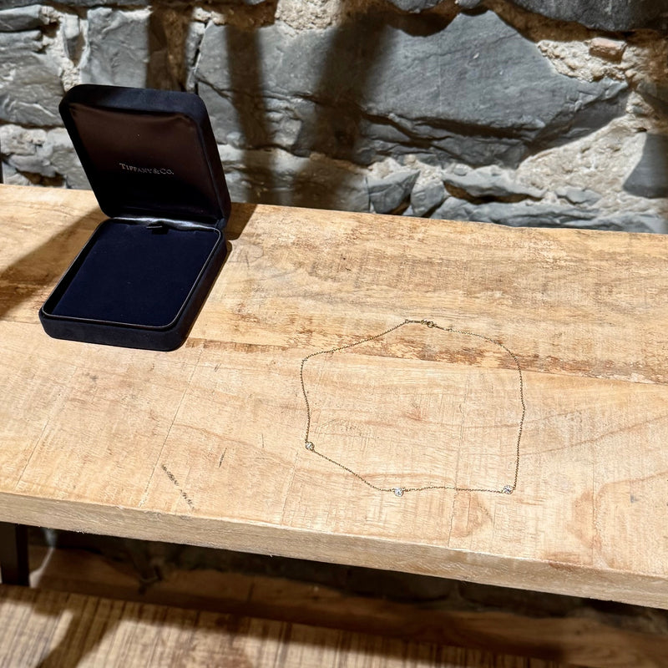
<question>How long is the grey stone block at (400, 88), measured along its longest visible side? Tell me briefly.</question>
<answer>It's about 29.3 cm long.</answer>
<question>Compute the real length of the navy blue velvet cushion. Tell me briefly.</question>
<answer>10.7 cm end to end.</answer>
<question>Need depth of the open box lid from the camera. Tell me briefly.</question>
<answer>It's roughly 73.9 cm from the lens.</answer>
